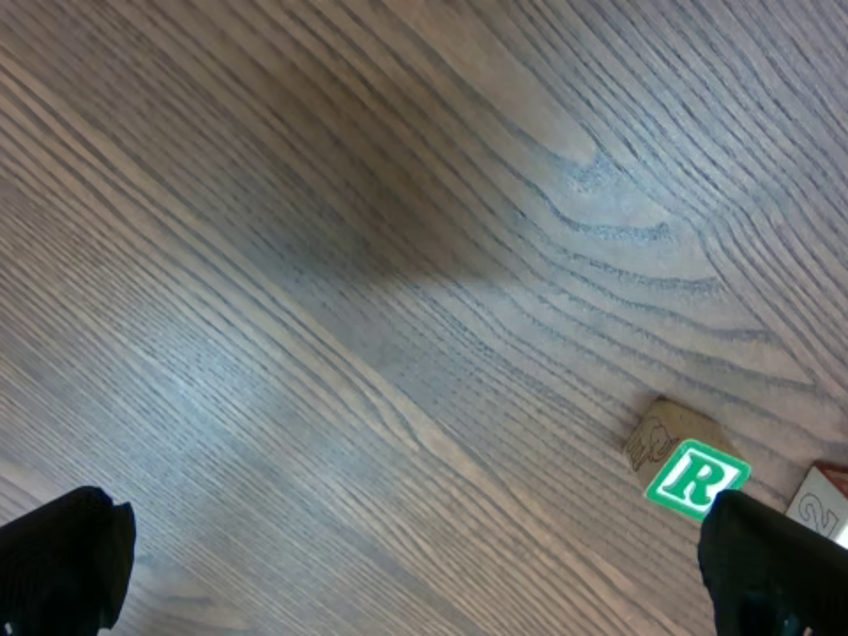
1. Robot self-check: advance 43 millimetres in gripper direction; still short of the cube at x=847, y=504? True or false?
True.
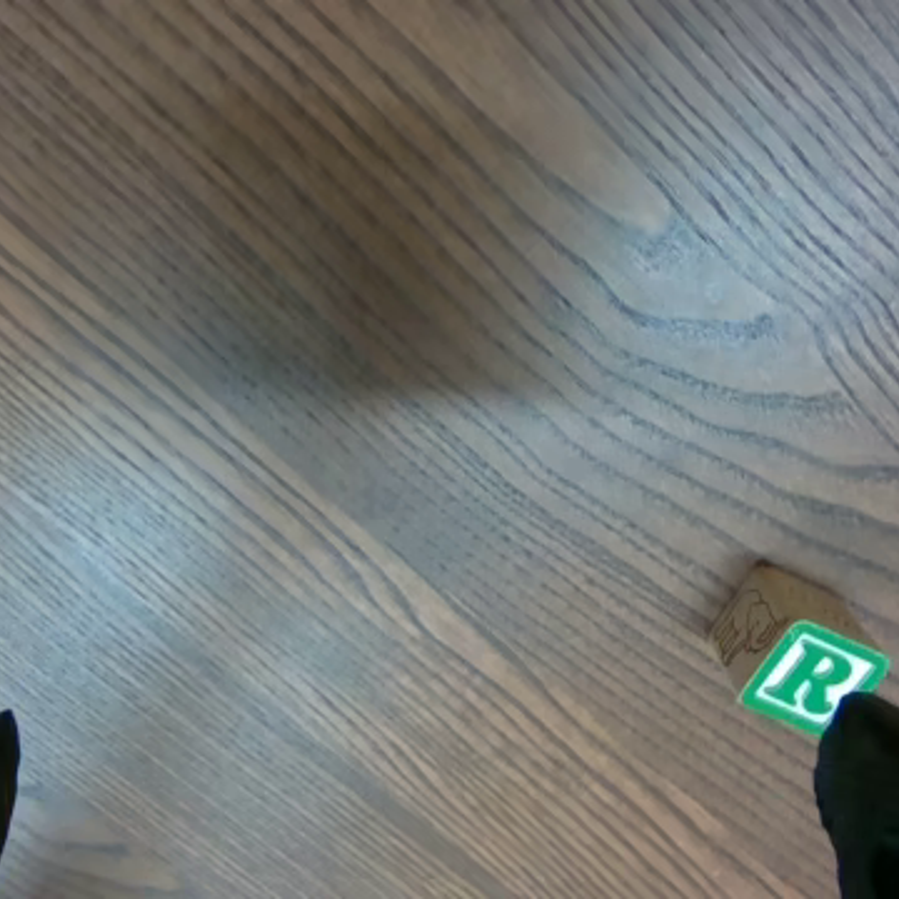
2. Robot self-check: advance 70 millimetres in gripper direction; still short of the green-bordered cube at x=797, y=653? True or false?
True.
